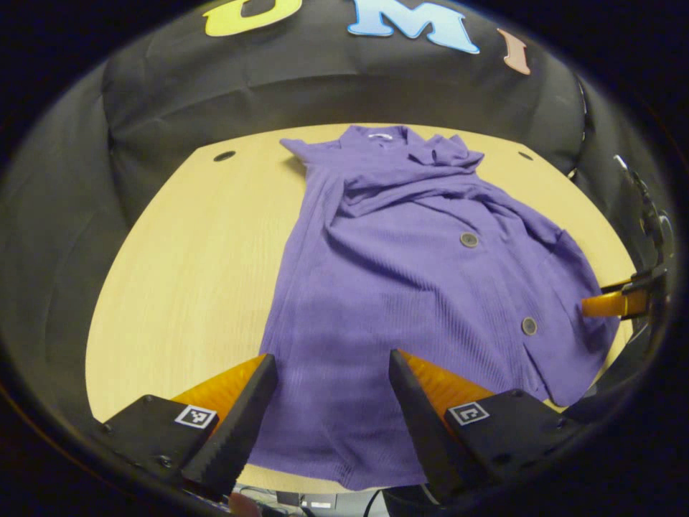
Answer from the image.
(1) With the bench at <196, 273> as zero, what's the depth of the surface at <235, 203> in m?
Solution: 0.088 m
(2) Depth comparison between the surface at <172, 246> and the garment at <418, 287>: which is farther?
Solution: The surface at <172, 246>
(3) Check which of the surface at <197, 131> and the surface at <504, 309> is farther from the camera.
Solution: The surface at <197, 131>
